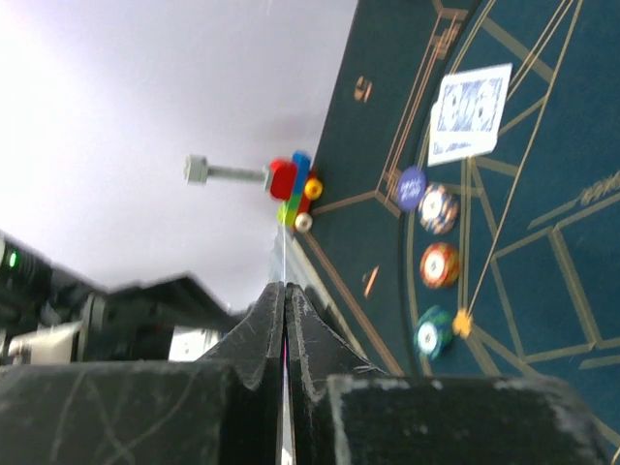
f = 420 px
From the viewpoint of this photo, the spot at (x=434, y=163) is 0.450 m away.
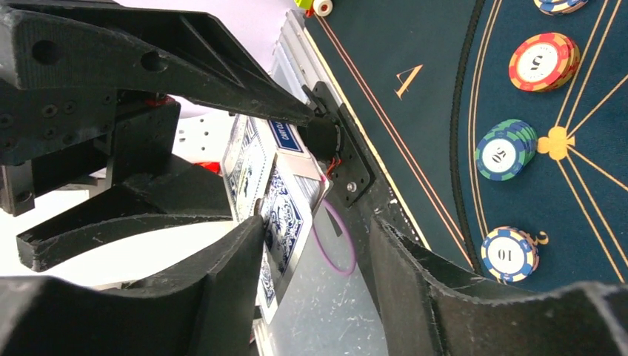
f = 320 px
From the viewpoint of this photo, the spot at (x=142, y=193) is 0.176 m away.
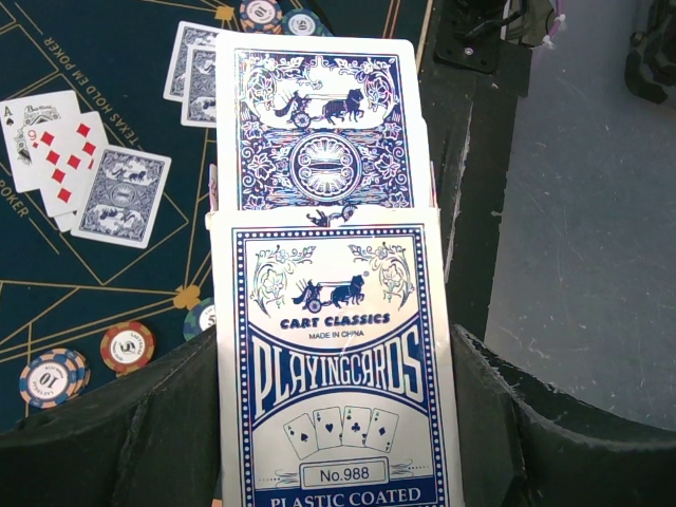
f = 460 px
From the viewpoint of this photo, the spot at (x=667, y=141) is 0.501 m away.
